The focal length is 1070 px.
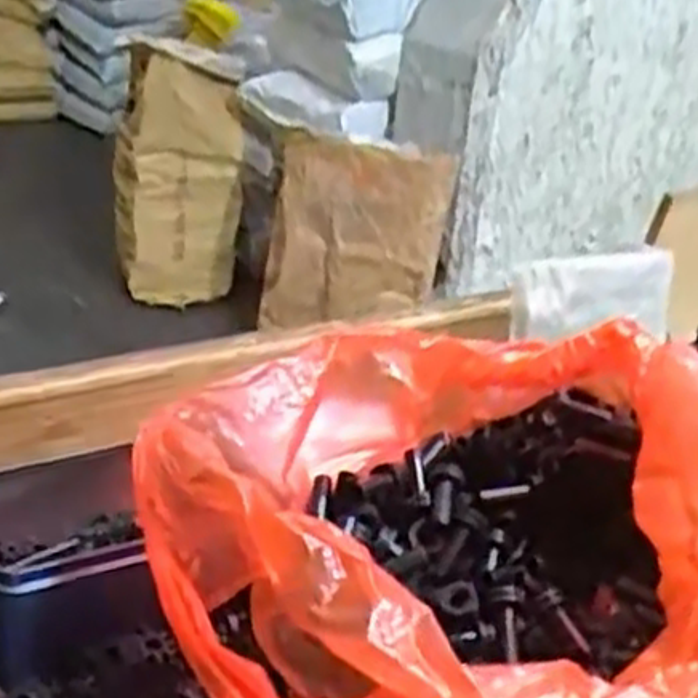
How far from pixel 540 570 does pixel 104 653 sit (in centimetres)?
21.2

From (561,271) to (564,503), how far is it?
6.41 inches

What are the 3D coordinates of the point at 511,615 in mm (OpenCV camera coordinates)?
(76, 125, 495)

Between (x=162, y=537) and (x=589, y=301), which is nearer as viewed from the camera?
(x=162, y=537)

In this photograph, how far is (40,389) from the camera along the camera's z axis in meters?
0.513

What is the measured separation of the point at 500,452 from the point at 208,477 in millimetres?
228

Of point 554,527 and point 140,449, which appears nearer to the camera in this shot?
point 140,449

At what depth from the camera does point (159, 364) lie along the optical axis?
556 mm

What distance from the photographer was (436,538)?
51.9 centimetres

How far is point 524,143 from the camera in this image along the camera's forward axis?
2877 millimetres

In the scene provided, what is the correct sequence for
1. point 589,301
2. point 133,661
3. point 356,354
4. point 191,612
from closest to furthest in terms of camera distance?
point 191,612, point 133,661, point 356,354, point 589,301

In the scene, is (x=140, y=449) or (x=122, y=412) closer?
(x=140, y=449)

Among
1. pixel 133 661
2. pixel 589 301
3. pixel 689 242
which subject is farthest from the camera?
pixel 689 242

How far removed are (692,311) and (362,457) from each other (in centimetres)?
33.0

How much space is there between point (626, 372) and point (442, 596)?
0.143 m

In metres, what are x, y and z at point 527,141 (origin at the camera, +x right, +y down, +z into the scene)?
(0.468, -0.540, 2.890)

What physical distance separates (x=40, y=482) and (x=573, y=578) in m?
0.272

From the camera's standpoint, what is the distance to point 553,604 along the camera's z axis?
19.61 inches

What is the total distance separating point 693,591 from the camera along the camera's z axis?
39.0 cm

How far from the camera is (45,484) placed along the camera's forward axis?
527mm

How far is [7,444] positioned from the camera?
0.510m

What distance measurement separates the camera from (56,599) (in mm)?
473

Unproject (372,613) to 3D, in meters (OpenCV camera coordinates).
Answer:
(0.008, 0.086, 0.342)
